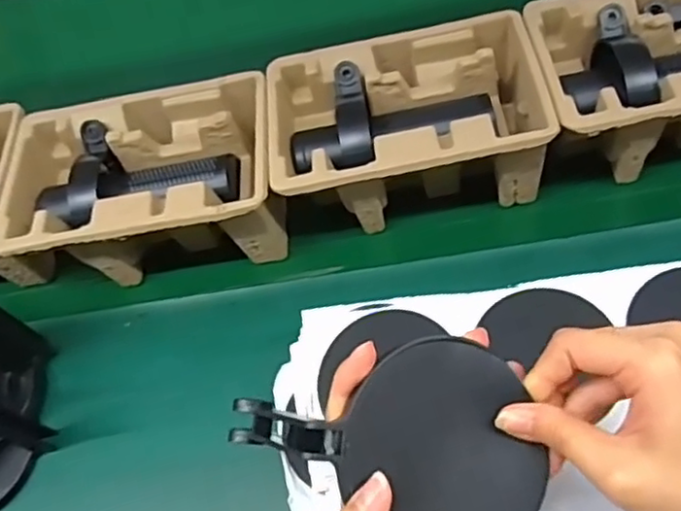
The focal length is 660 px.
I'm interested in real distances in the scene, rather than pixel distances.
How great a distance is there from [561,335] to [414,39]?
351 mm

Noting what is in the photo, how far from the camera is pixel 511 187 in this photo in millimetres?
549

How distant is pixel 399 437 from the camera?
29.8cm

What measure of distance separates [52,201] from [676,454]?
1.668 ft

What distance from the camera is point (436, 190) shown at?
58.5cm

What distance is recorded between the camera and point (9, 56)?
1489mm

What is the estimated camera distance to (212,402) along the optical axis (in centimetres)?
54.2

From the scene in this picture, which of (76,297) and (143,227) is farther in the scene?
(76,297)

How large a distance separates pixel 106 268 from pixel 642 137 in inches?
18.03

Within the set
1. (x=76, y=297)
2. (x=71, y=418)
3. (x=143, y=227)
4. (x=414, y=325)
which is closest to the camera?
(x=414, y=325)

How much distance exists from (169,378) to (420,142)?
0.928 ft

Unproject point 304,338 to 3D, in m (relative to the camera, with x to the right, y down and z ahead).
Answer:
(-0.025, 0.060, 0.487)

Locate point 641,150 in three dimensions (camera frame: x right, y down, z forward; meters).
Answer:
(0.245, -0.086, 0.516)

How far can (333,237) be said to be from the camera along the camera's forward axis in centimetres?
62.7

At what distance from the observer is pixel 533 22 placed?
0.53 meters

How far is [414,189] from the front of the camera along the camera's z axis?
587 mm

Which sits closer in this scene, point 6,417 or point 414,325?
point 414,325

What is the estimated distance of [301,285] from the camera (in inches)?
23.34

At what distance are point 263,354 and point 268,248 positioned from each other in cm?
9.2

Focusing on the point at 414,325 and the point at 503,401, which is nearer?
the point at 503,401

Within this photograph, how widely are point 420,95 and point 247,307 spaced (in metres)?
0.24

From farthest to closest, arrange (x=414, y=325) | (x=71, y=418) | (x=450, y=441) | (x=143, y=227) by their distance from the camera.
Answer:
(x=71, y=418) > (x=143, y=227) > (x=414, y=325) > (x=450, y=441)

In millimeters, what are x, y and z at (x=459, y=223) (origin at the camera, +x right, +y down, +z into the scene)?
(112, -30, 608)
